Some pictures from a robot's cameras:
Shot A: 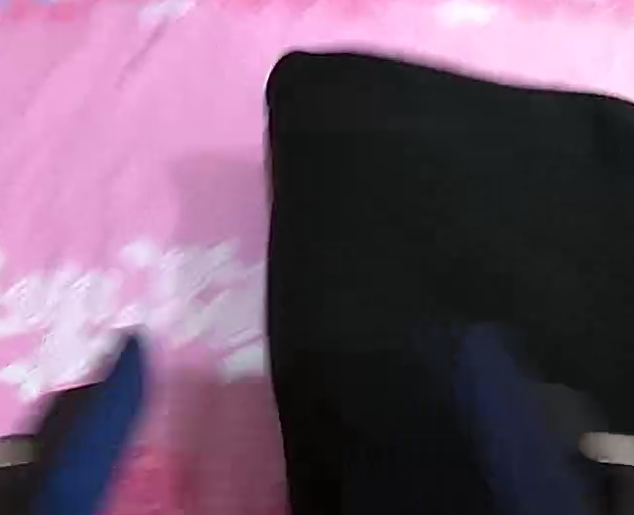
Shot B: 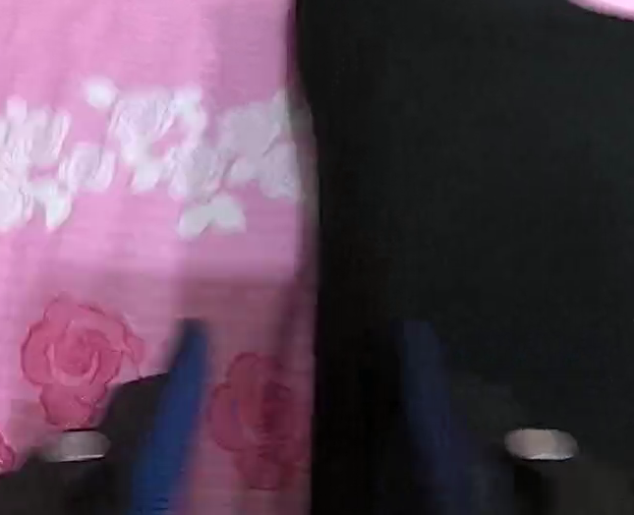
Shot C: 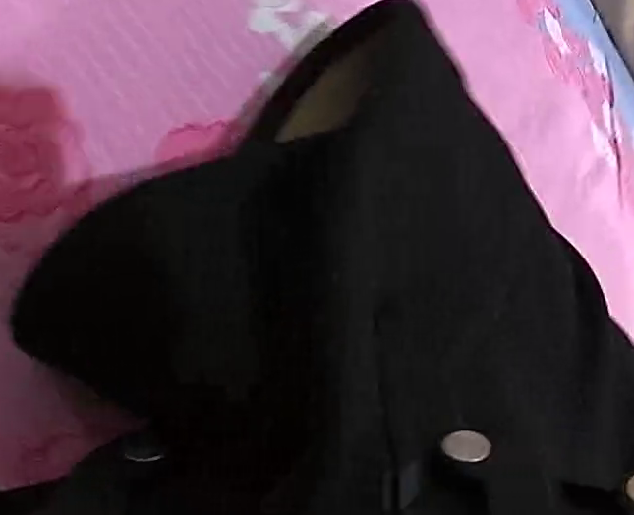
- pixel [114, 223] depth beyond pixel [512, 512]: 3.3 centimeters.
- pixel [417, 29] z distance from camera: 16.7 centimeters.
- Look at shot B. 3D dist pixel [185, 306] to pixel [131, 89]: 8.5 centimeters.
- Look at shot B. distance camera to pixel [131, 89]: 20.2 centimeters.
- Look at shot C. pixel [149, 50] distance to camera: 13.2 centimeters.
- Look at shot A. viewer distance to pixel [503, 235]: 21.1 centimeters.
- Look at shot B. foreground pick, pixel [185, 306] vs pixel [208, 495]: Pixel [208, 495].
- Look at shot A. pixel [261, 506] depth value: 18.1 centimeters.
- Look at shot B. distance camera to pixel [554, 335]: 14.9 centimeters.
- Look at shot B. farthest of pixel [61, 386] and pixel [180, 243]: Pixel [180, 243].
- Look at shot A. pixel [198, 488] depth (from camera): 18.3 centimeters.
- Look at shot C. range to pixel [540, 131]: 29.9 centimeters.
